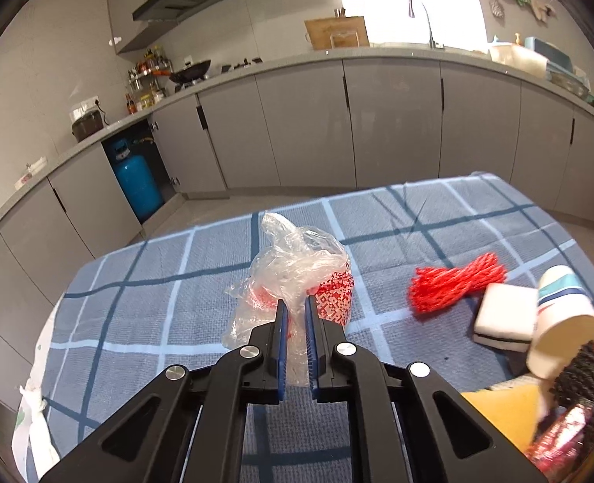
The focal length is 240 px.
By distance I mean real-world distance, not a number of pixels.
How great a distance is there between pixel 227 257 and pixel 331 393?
260 mm

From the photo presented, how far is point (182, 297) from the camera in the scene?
10.20 inches

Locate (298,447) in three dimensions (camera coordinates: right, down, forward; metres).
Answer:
(0.002, 0.147, 0.126)

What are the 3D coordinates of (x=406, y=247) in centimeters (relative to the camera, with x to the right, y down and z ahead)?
(12.5, 0.6, 25.4)

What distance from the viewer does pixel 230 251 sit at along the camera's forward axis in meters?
0.309

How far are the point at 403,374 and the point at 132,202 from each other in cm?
177.7

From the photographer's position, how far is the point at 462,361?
0.146 metres

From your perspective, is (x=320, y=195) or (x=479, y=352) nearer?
(x=479, y=352)

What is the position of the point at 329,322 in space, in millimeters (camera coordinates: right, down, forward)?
(13, 33, 95)

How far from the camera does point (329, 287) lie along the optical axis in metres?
0.131

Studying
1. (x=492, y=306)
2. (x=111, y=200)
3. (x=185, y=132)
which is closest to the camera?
(x=492, y=306)

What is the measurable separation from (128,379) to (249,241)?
0.233 metres

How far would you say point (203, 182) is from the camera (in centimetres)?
151.9

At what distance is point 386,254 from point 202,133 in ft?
4.512

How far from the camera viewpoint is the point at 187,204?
5.514 feet

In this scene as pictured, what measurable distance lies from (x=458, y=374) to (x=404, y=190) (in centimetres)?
27.5

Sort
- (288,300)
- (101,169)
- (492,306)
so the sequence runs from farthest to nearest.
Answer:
(101,169)
(492,306)
(288,300)

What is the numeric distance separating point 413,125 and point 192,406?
3.806ft

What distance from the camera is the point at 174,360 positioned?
0.639 ft

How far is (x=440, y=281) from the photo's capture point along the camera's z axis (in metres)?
0.173

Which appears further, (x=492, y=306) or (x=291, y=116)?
(x=291, y=116)

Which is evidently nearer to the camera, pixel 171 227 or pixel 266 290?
pixel 266 290

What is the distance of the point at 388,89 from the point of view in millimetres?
833
